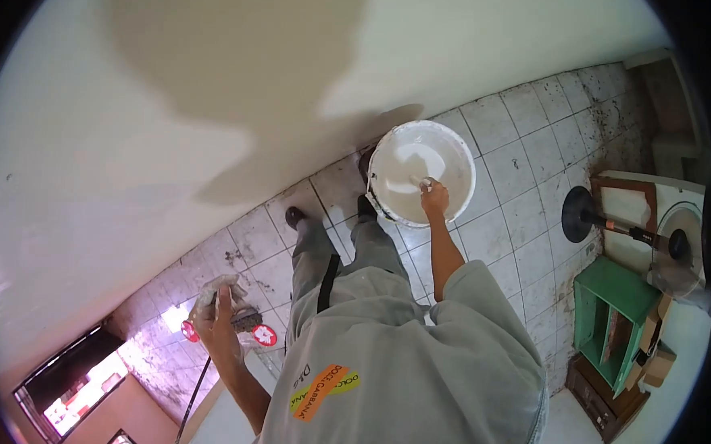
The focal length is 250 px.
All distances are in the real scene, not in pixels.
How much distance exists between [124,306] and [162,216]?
2.427 metres

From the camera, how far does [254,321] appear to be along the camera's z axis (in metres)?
1.505

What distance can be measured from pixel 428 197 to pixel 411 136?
0.178 m

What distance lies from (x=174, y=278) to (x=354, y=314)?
6.018 feet

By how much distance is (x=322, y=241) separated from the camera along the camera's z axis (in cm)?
100.4

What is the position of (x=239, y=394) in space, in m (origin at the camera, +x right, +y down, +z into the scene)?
(-0.154, 0.231, 0.246)

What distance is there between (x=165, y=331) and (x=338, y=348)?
8.052 ft

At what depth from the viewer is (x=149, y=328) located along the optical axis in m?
1.800

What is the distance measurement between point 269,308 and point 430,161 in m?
1.340

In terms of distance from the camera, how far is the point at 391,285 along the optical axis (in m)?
0.458

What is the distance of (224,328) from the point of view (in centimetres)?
24.0

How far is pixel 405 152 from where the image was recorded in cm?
74.6

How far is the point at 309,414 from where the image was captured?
18.8 centimetres

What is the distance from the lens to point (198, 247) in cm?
147.6

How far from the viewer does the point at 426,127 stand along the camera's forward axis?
24.36 inches

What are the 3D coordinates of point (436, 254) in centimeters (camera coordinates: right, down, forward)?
(16.4, 6.5, 47.8)

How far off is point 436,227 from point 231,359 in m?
0.479

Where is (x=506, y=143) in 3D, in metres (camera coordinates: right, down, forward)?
(0.866, -0.460, 1.180)
